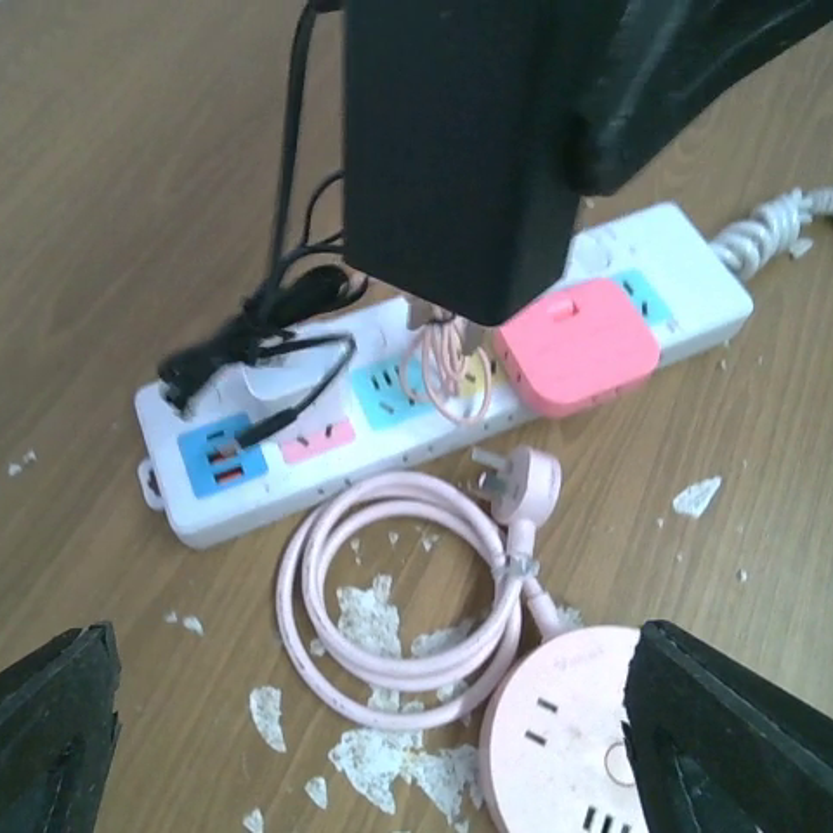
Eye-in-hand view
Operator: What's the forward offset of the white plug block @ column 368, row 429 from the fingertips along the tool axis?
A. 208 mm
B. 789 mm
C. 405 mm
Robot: A
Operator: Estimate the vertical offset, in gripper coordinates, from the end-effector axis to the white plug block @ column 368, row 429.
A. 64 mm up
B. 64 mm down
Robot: B
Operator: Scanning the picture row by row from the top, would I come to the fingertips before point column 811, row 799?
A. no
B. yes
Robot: B
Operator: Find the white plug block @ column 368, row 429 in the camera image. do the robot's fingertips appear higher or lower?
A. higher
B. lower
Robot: B
